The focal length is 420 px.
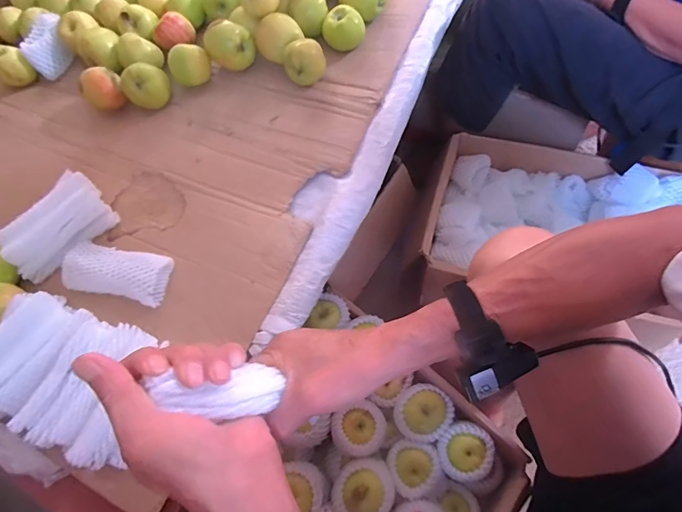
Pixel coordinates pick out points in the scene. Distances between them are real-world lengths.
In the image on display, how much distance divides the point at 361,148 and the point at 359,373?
1.095 feet

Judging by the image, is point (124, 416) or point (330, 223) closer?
point (124, 416)

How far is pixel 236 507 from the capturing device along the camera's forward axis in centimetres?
25.5

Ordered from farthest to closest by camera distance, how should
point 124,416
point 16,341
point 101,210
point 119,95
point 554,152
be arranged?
point 554,152
point 119,95
point 101,210
point 16,341
point 124,416

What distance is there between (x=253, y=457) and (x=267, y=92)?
0.50 meters

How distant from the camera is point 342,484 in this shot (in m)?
0.55

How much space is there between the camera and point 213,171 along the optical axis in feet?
1.89

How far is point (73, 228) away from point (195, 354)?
0.35m

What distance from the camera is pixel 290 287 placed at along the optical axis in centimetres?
48.0

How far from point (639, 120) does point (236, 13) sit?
62.5 centimetres

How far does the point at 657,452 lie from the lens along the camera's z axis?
37.0cm

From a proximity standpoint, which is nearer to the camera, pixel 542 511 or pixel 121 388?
pixel 121 388

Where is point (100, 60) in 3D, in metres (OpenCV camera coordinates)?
(-0.363, -0.296, 0.652)

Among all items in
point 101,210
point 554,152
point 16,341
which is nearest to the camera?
point 16,341

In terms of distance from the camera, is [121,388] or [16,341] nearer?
[121,388]

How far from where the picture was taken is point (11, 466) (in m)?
0.46

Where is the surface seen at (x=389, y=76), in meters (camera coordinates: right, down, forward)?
(0.070, -0.257, 0.591)

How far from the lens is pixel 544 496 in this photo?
582 millimetres

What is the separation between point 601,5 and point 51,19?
2.759 feet

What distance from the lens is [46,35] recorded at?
0.67 metres

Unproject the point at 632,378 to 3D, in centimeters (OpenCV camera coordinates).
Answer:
(27.0, 11.3, 37.0)

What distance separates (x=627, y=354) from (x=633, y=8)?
0.48 meters

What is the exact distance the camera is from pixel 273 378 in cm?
31.9
